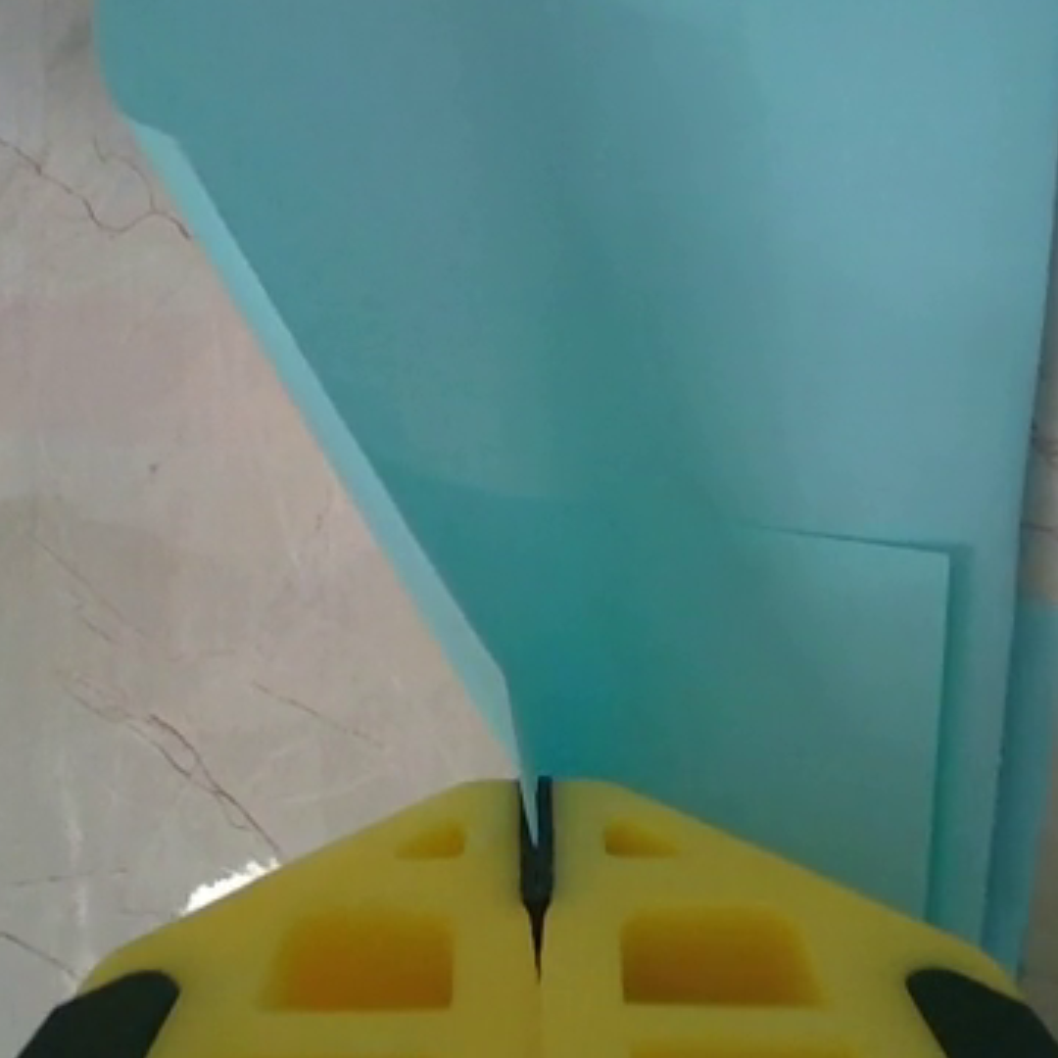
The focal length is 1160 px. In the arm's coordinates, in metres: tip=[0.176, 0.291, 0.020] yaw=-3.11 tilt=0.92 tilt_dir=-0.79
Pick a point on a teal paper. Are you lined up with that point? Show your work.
Teal paper: at (598, 54)
Going straight down, the gripper lands at: (633, 822)
Offset right in the picture ≈ 0.001 m
Offset up in the picture ≈ 0.071 m
Picture right, in the arm's axes = (cos(yaw), sin(yaw)) = (cos(-3.11), sin(-3.11)) = (-1.000, -0.032)
Picture up, in the arm's axes = (-sin(yaw), cos(yaw)) = (0.032, -1.000)
Move = offset right · picture right + offset up · picture up = 0.001 · (-1.000, -0.032) + 0.071 · (0.032, -1.000) = (0.001, -0.071) m
New position = tip + move = (0.176, 0.291) + (0.001, -0.071) = (0.177, 0.220) m
Length of the move = √(0.001² + (-0.071)²) = 0.071 m
Lined up (within 0.02 m)? 0.071 ≥ 0.02, so no
